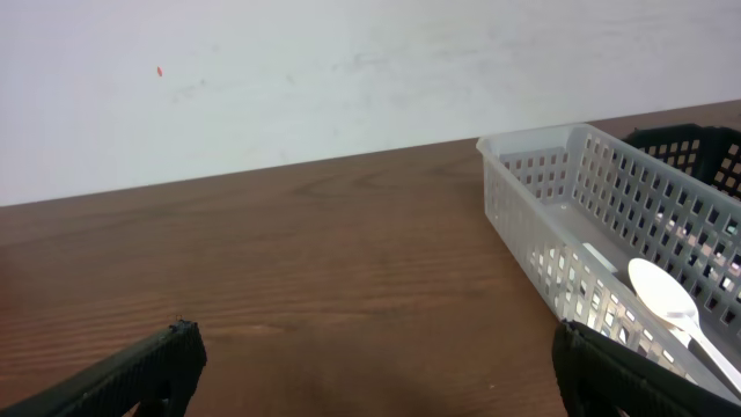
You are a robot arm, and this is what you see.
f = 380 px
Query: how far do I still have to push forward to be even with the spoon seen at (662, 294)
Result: about 15.4 cm
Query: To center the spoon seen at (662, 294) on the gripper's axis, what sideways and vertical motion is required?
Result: 21.9 cm to the right, 10.9 cm down
